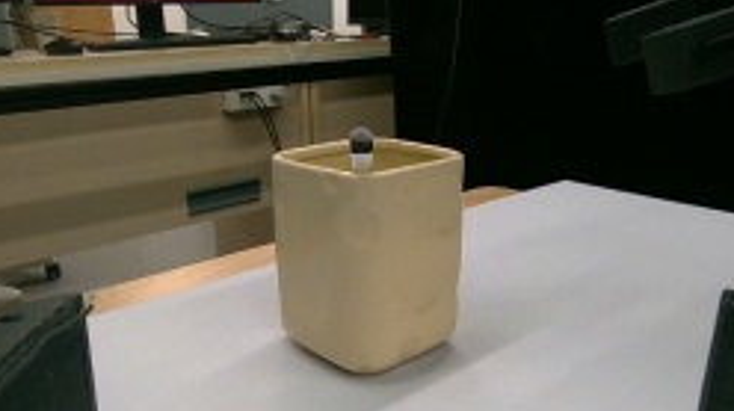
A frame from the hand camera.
Is the cream square cup small enough across to fit a 13 centimeters opening? Format: JSON -> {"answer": true}
